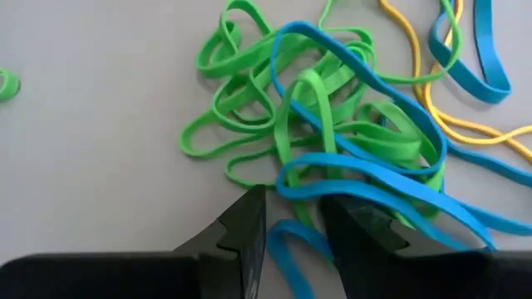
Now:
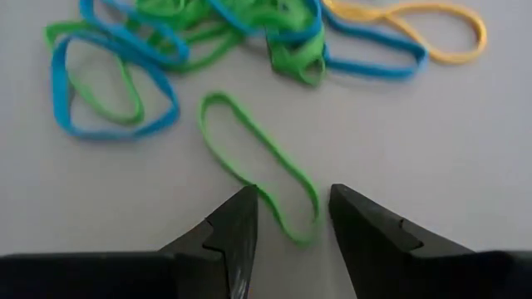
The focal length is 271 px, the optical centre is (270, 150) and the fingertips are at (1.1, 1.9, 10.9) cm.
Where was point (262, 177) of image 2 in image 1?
out of view
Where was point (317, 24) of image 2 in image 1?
[441, 159]
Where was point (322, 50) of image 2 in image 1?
[441, 186]
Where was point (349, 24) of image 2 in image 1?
[464, 146]
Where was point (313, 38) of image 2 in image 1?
[435, 175]
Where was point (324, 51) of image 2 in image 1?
[442, 188]
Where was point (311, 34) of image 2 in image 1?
[434, 172]
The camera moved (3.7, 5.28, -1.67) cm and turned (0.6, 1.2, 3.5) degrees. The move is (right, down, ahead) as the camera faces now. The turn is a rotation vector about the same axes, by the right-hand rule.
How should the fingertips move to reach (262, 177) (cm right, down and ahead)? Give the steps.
Match in image 1: out of view, so can't triangulate
Depth ≈ 11.0 cm
Right of the camera = (x - centre x) × depth / focal length = (262 - 270) × 11.0 / 271 = -0.3 cm
Down from the camera = (y - centre y) × depth / focal length = (177 - 150) × 11.0 / 271 = 1.1 cm
From the fingertips = (right, down, depth) - fingertips = (-0.3, 1.1, 11.0) - (1.1, 1.9, 10.9) = (-1.4, -0.8, 0.1) cm
Would the fingertips close on that exact spot? yes
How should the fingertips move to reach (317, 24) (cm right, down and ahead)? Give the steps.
Match in image 1: (441, 159)
Lens distortion: small
With the camera's turn undone = (441, 159) rotated by (-0.6, -1.2, -3.5) degrees = (434, 152)
Parallax in y = 152 - 24 = 128 px
Pixels from centre = 152 - 150 = 2 px
Depth = (focal length × move down - pixels from centre × move ahead) / parallax = (271 × 5.28 - 2 × (-1.67)) / 128 = (1430.88 - (-3.34)) / 128 = 1434.22 / 128 = 11.2 cm
Right of the camera = (x - centre x) × depth / focal length = (317 - 270) × 11.2 / 271 = 1.9 cm
Down from the camera = (y - centre y) × depth / focal length = (24 - 150) × 11.2 / 271 = -5.2 cm
From the fingertips = (right, down, depth) - fingertips = (1.9, -5.2, 11.2) - (1.1, 1.9, 10.9) = (0.8, -7.1, 0.3) cm
Would the fingertips close on that exact spot? no
